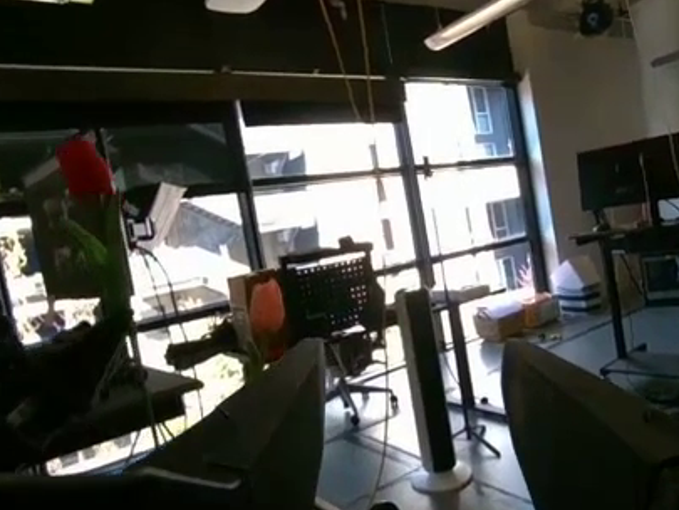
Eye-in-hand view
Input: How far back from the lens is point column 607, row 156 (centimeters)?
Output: Somewhere near 314.8 cm.
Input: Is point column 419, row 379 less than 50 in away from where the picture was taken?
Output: No.
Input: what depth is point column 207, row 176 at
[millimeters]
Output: Its depth is about 3862 mm.
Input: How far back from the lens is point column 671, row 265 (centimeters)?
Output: I'd estimate 443.2 cm.
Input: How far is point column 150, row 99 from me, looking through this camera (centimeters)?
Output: It's about 362.2 cm away.
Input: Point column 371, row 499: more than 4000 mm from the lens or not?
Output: No.
